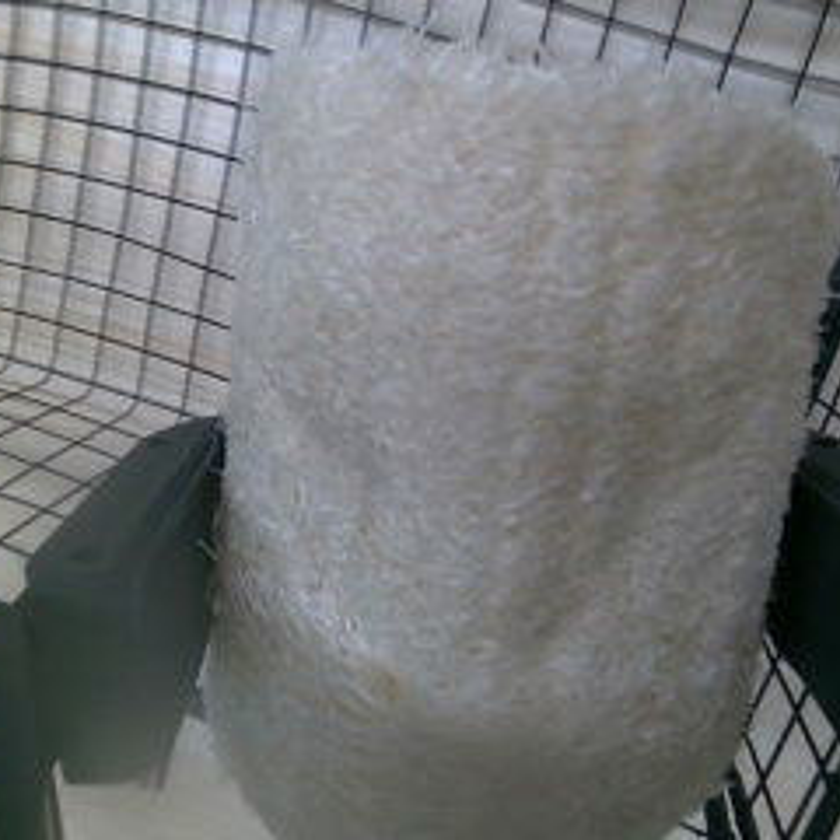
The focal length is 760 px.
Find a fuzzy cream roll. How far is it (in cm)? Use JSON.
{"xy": [512, 456], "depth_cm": 6.4}
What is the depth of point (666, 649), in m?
0.07
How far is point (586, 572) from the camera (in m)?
0.07
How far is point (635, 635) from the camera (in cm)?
7.0
